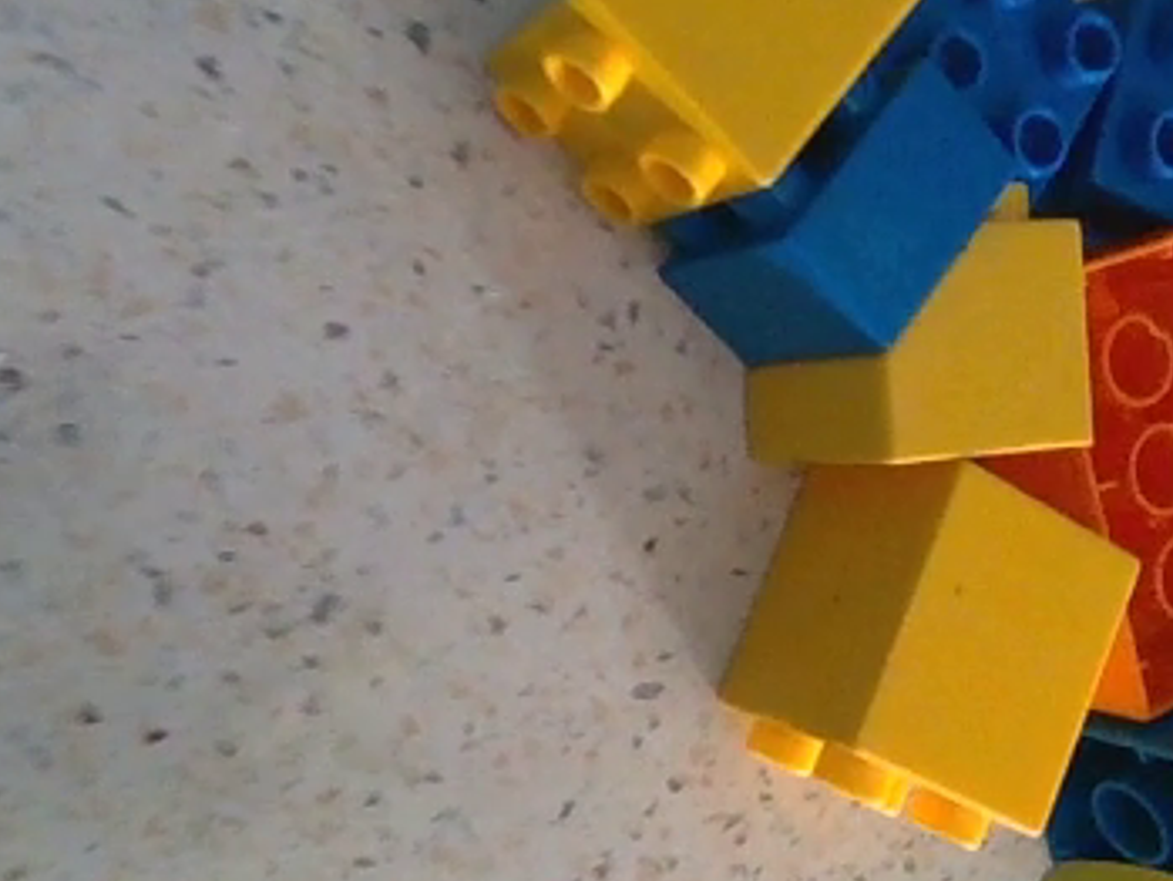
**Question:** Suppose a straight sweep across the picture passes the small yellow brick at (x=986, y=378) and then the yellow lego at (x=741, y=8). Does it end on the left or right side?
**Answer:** left

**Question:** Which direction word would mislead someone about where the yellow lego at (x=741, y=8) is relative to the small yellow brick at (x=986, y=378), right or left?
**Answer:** right

